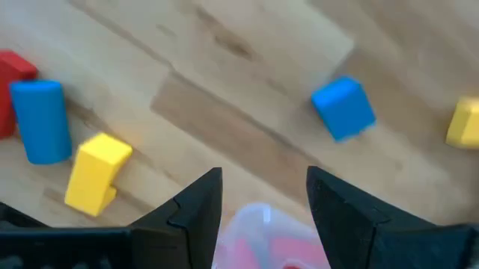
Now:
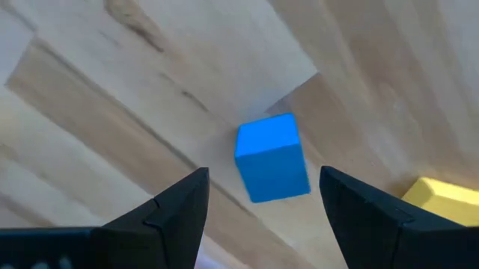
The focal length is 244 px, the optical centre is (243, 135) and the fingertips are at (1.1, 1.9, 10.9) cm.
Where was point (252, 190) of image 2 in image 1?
[334, 129]
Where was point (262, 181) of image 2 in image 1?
[341, 121]
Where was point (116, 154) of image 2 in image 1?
[225, 144]
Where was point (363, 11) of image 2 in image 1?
out of view
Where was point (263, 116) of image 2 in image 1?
[326, 83]
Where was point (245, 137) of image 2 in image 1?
[320, 98]
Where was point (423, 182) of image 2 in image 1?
[462, 105]
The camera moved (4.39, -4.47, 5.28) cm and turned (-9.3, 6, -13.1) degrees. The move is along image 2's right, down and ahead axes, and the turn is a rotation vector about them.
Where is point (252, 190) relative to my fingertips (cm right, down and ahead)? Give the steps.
In image 1: (334, 129)
Lens distortion: small
Corrected for the turn = (334, 129) rotated by (9.3, -6, 13.1) degrees = (310, 108)
Parallax in y = 108 − 190 = -82 px
Pixels from centre = 108 − 135 = -27 px
Depth = (focal length × move down − pixels from centre × move ahead) ÷ parallax = (244 × (-4.47) − (-27) × 5.28) ÷ (-82) = (-1090.68 − (-142.56)) ÷ (-82) = -948.12 ÷ (-82) = 11.6 cm
Right of the camera = (x − centre x) × depth ÷ focal length = (252 − 243) × 11.6 ÷ 244 = 0.4 cm
Down from the camera = (y − centre y) × depth ÷ focal length = (190 − 135) × 11.6 ÷ 244 = 2.6 cm
From the fingertips = (right, down, depth) − fingertips = (0.4, 2.6, 11.6) − (1.1, 1.9, 10.9) = (-0.7, 0.7, 0.7) cm
Between the fingers? yes
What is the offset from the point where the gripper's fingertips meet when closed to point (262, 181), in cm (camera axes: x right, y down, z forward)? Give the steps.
In image 1: (341, 121)
Lens distortion: small
Corrected for the turn = (341, 121) rotated by (9.3, -6, 13.1) degrees = (319, 102)
Parallax in y = 102 − 181 = -79 px
Pixels from centre = 102 − 135 = -33 px
Depth = (focal length × move down − pixels from centre × move ahead) ÷ parallax = (244 × (-4.47) − (-33) × 5.28) ÷ (-79) = (-1090.68 − (-174.24)) ÷ (-79) = -916.44 ÷ (-79) = 11.6 cm
Right of the camera = (x − centre x) × depth ÷ focal length = (262 − 243) × 11.6 ÷ 244 = 0.9 cm
Down from the camera = (y − centre y) × depth ÷ focal length = (181 − 135) × 11.6 ÷ 244 = 2.2 cm
From the fingertips = (right, down, depth) − fingertips = (0.9, 2.2, 11.6) − (1.1, 1.9, 10.9) = (-0.2, 0.3, 0.7) cm
Between the fingers? maybe
